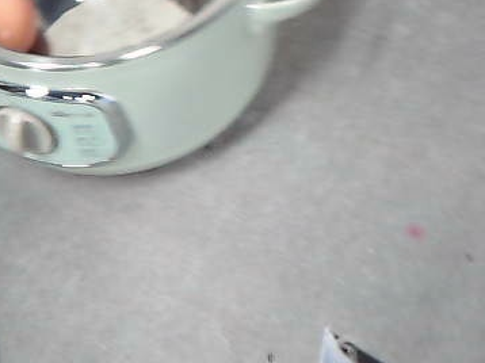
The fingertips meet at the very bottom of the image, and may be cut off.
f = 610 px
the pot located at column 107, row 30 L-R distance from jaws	1.9 inches left
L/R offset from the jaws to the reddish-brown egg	4.3 inches left
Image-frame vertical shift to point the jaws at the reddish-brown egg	up
